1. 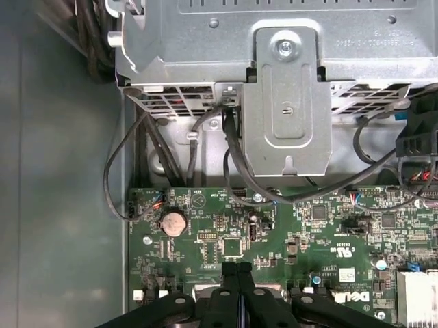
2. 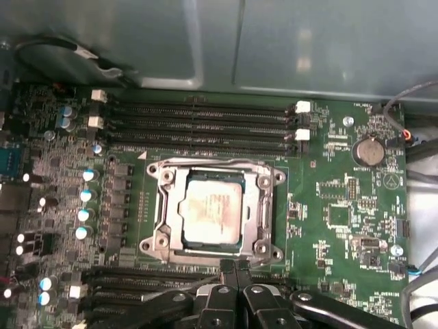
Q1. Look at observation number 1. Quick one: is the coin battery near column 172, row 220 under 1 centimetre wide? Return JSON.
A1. {"answer": false}

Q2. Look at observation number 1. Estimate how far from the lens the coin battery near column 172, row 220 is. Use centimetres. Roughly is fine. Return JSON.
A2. {"answer_cm": 23}

